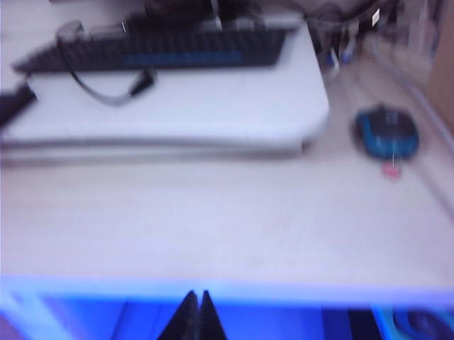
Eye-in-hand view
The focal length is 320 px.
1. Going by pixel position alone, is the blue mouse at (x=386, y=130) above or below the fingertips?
above
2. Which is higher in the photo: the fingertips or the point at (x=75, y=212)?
the point at (x=75, y=212)
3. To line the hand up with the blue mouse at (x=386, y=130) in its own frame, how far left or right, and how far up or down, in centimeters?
16.9 cm right, 6.3 cm down
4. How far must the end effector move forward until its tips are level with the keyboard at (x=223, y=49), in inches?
16.3 in
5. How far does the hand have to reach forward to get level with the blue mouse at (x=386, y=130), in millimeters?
256 mm
